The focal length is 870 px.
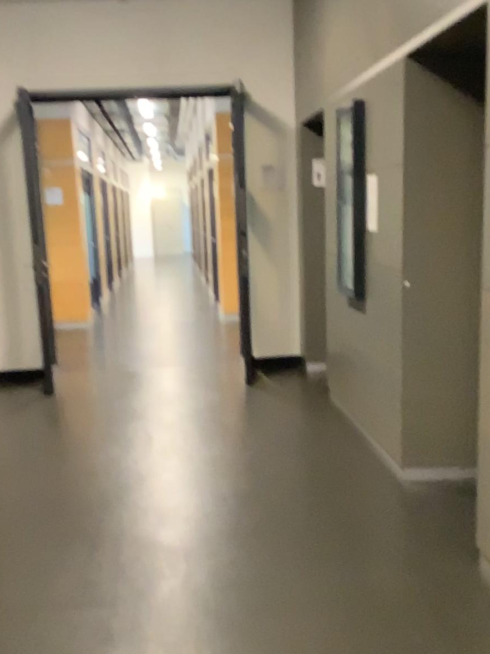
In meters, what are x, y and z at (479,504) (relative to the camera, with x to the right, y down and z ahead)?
(0.92, 0.70, 3.40)

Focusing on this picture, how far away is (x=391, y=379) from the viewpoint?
4.54m

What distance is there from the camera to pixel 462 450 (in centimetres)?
444

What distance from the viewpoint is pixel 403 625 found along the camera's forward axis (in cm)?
295

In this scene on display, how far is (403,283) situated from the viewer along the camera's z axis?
440 centimetres

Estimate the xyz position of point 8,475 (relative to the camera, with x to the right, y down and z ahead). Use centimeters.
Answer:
(-134, 84, 487)

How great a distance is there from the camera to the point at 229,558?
3.60m

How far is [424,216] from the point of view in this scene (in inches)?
171

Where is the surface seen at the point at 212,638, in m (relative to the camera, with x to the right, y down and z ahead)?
(-0.11, 1.06, 2.90)

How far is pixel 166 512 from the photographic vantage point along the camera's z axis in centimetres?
420

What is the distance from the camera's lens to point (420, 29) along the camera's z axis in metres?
3.75

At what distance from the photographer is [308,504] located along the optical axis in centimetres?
424
